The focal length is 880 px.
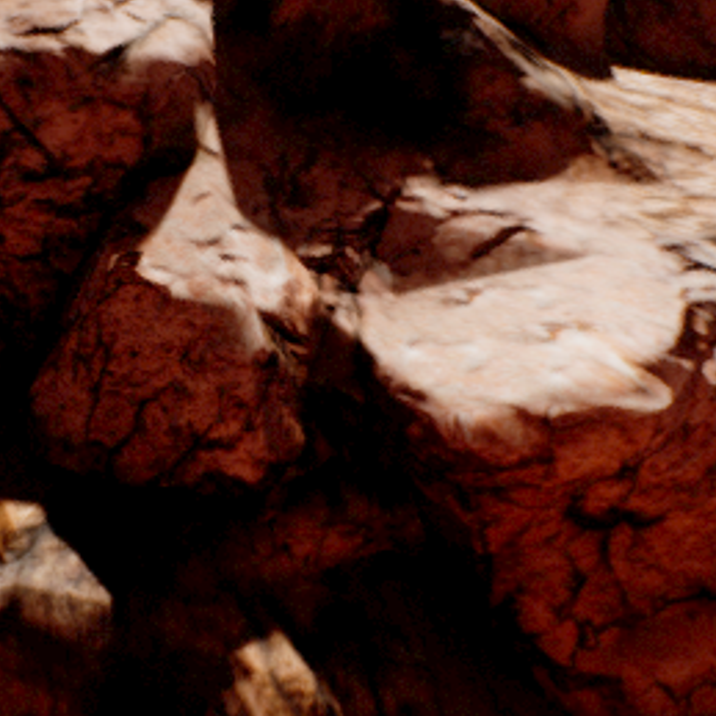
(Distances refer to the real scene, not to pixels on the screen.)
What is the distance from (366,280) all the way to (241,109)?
5134mm

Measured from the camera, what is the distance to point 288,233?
671 inches

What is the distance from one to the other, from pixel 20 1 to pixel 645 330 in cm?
1417

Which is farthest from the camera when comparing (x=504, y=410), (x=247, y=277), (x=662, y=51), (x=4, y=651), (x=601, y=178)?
(x=662, y=51)

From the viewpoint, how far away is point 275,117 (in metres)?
19.4

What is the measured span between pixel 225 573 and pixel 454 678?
4204 millimetres

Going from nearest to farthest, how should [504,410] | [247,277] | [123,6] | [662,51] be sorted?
1. [504,410]
2. [247,277]
3. [123,6]
4. [662,51]

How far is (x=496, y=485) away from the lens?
14.2m

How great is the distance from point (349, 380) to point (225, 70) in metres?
8.32

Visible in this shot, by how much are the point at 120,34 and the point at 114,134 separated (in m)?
2.47

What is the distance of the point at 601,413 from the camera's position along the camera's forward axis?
14121 mm

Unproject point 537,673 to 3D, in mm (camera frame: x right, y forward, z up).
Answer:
(2766, 15730, -5049)

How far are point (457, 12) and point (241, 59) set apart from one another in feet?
17.4

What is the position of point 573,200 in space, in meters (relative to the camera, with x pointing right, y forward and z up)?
(4.36, 19.32, 3.41)

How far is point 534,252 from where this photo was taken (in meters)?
17.9

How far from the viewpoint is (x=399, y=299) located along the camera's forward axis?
17.3 meters

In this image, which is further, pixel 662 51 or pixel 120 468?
pixel 662 51

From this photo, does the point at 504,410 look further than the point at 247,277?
No

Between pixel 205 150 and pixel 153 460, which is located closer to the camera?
pixel 153 460

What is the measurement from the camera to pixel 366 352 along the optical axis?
52.7ft

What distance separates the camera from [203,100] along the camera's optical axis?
702 inches

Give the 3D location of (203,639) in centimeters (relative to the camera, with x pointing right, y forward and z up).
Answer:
(-237, 1326, -409)

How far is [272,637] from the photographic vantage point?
13923 millimetres
